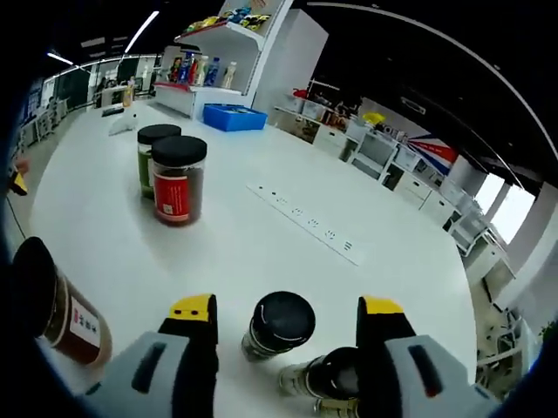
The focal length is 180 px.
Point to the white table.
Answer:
(235, 252)

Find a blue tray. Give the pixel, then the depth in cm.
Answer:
(234, 117), 69.0 cm

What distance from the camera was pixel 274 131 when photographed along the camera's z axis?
931mm

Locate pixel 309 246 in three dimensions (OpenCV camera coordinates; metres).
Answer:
(0.039, 0.066, 0.324)

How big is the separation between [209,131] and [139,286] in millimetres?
667

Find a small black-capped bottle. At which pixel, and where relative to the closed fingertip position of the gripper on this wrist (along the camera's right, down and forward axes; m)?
(279, 324), offset (-0.017, 0.016, -0.030)

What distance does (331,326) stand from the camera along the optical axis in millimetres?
207

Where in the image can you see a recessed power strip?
(305, 222)

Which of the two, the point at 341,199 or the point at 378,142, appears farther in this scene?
the point at 378,142

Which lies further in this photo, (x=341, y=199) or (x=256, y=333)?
(x=341, y=199)

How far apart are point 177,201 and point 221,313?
16.2 cm

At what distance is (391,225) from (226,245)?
1.515ft

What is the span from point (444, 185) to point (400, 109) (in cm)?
449.2

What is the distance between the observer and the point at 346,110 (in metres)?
5.463

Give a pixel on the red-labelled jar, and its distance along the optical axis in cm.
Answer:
(179, 181), 21.1 cm

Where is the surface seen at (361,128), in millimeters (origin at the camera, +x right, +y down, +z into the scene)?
(851, -939, 1871)

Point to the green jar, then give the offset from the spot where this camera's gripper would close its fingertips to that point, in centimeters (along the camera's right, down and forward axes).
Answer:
[146, 152], offset (-24.1, -14.7, 9.4)

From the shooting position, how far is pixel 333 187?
22.25 inches

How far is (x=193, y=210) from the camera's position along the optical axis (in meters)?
0.257

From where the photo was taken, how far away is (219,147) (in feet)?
1.802

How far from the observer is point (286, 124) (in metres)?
3.106

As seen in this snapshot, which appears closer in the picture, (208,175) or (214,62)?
(208,175)

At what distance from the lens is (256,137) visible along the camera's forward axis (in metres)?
0.755
